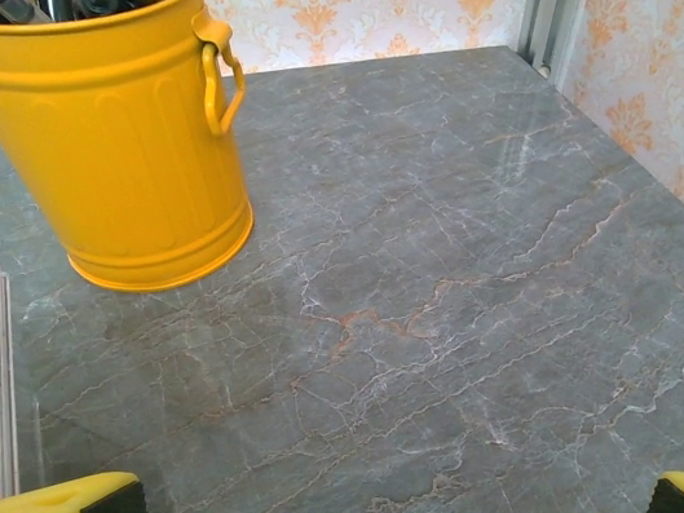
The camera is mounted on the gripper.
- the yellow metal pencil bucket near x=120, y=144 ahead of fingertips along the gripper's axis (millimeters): 122
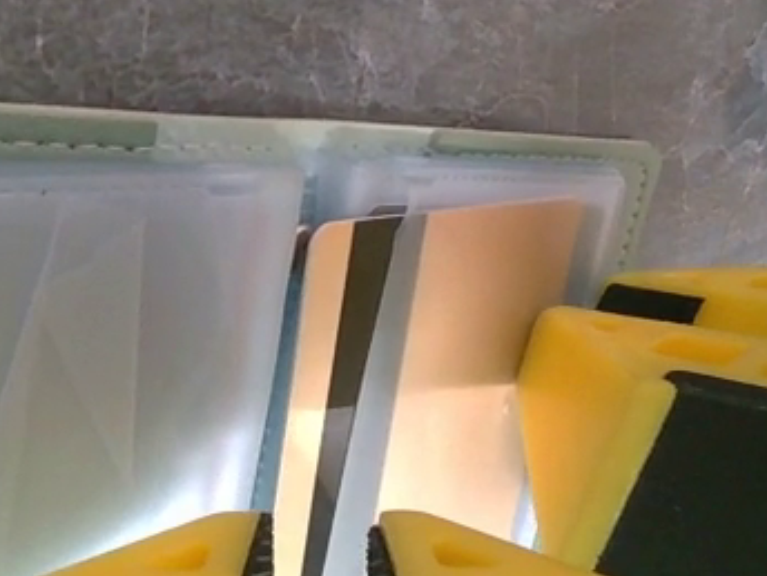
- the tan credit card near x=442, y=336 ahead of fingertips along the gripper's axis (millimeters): 37
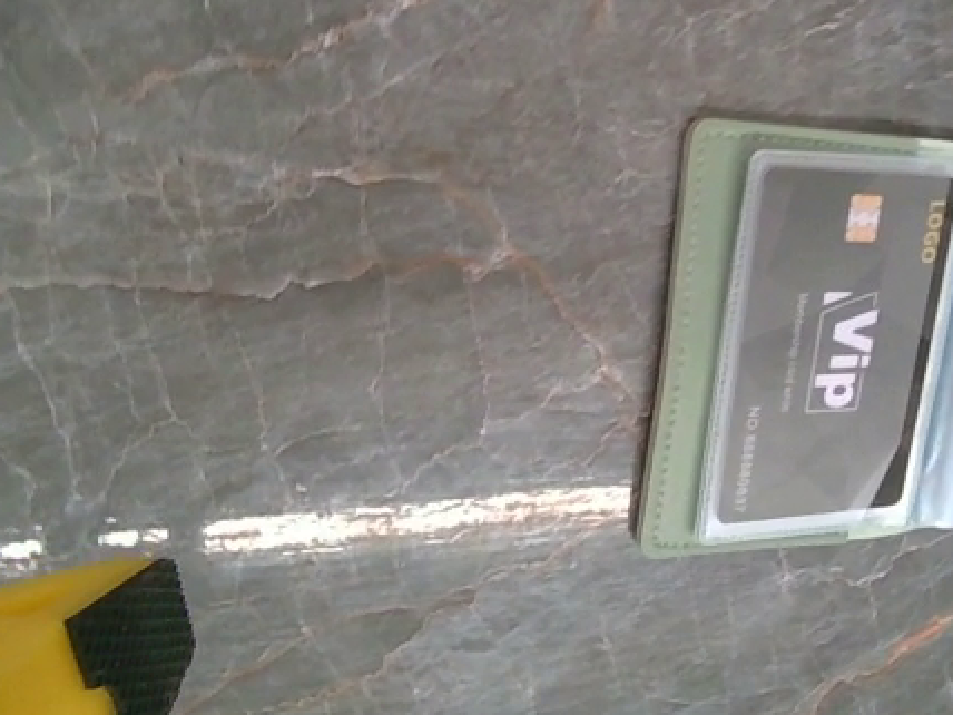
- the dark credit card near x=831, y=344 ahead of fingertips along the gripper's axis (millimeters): 111
